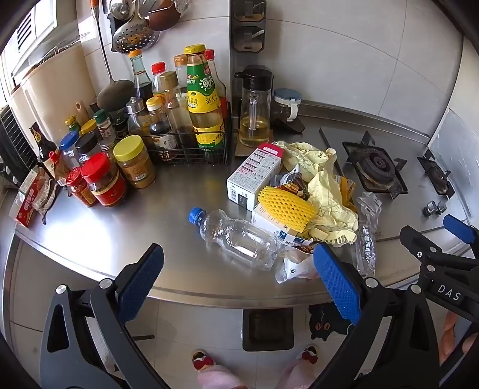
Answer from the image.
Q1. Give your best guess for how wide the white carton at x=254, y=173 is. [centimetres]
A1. 6.3 centimetres

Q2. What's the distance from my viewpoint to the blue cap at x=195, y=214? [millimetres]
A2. 303 millimetres

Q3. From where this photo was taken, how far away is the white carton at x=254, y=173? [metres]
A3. 0.338 metres

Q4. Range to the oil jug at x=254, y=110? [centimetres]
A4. 35.1 centimetres

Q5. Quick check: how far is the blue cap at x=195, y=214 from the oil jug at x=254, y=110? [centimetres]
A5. 23.6 centimetres

